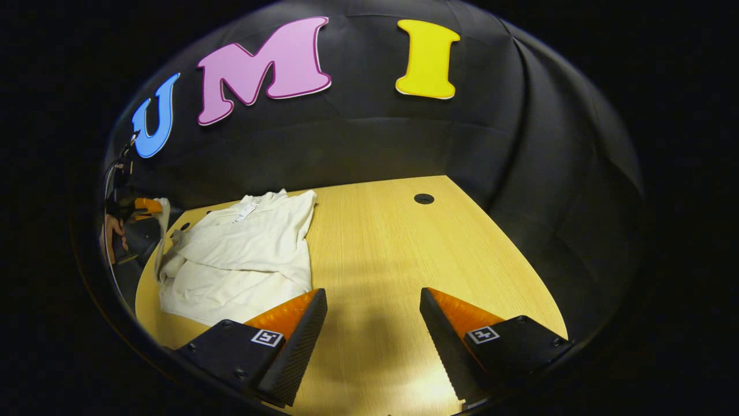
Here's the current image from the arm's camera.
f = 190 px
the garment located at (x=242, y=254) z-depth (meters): 0.333
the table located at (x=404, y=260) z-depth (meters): 0.316
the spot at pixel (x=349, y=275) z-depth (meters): 0.298
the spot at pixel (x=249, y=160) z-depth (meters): 0.440
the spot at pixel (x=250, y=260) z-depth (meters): 0.317
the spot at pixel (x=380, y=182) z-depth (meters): 0.579
